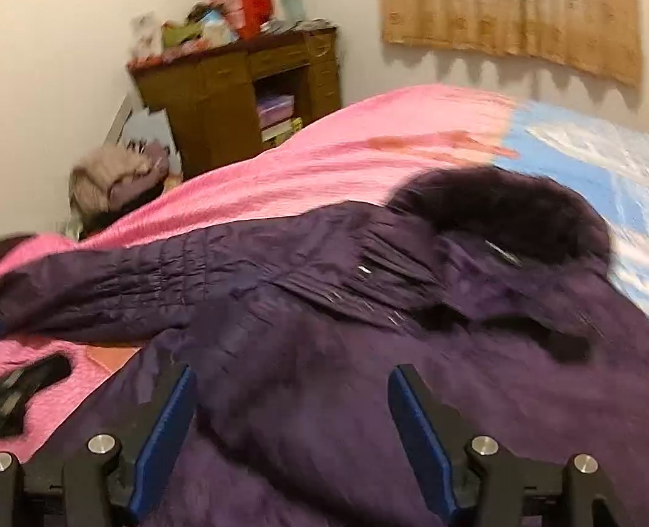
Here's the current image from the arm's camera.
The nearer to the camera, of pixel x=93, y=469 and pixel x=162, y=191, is pixel x=93, y=469.
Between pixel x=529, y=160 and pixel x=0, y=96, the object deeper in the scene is pixel x=0, y=96.
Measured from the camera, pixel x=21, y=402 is 126 mm away.
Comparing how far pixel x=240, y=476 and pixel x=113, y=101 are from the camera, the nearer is pixel x=240, y=476.
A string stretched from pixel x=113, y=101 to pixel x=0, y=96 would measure 548 mm.
